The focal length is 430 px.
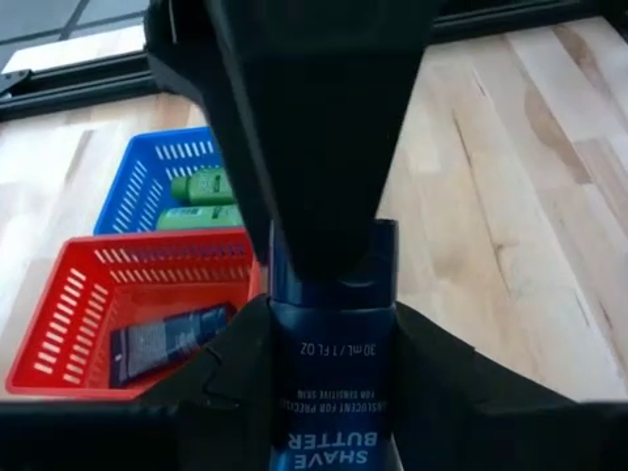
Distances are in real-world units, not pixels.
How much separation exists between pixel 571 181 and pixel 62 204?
0.461 meters

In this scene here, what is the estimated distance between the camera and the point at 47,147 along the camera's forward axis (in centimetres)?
47.0

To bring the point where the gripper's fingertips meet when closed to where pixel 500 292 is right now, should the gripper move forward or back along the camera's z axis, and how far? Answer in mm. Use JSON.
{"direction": "forward", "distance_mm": 187}

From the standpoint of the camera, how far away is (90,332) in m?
0.307

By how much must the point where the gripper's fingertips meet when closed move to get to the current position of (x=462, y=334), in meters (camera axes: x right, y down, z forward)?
(0.094, 0.045, 0.174)

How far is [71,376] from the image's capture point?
28.4cm

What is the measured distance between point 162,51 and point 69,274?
0.763 feet

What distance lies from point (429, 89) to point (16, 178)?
45.2cm

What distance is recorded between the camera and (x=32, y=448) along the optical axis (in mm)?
34

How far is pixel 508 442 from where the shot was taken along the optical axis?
52 mm

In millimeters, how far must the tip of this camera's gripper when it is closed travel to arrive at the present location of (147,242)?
225

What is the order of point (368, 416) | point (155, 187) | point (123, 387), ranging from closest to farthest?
1. point (368, 416)
2. point (123, 387)
3. point (155, 187)

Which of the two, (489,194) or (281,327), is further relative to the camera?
(489,194)

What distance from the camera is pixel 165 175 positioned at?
390 mm

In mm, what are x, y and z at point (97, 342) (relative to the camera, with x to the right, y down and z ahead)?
(-164, 81, 309)

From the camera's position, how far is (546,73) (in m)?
0.422

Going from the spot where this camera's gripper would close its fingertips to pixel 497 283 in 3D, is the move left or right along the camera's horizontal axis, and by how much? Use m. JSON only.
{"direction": "right", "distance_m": 0.124}

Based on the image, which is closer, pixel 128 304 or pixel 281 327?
pixel 281 327

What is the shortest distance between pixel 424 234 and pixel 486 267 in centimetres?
5.0

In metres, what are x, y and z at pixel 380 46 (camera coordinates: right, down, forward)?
(0.009, -0.027, 0.061)

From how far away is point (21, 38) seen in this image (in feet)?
8.732

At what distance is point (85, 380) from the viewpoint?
0.292 m

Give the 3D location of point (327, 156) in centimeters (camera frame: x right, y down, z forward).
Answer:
(0.2, -1.2, 6.4)

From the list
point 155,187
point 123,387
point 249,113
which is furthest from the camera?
point 155,187

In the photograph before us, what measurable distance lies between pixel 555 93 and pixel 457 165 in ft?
0.419

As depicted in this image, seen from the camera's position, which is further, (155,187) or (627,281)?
(155,187)

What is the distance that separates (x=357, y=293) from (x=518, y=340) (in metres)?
0.236
